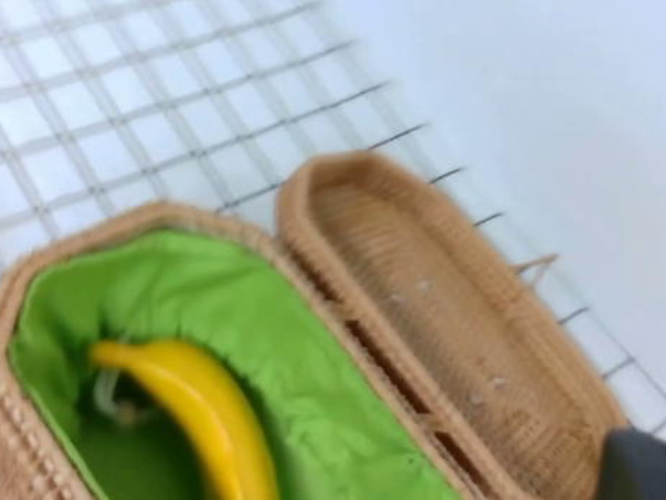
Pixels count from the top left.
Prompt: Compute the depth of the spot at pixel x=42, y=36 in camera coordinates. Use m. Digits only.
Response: 0.655

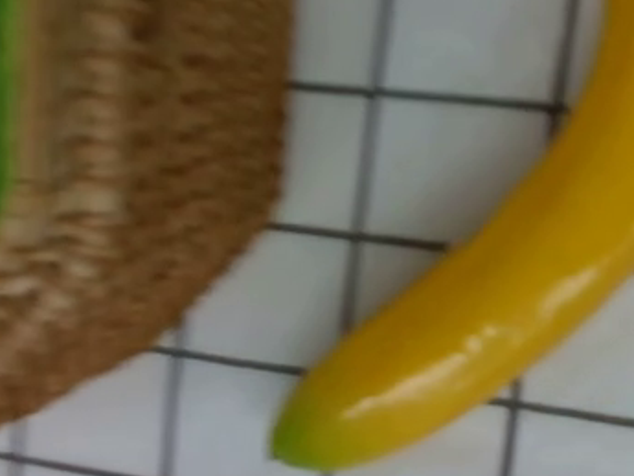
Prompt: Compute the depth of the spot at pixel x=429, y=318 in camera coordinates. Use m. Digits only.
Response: 0.297

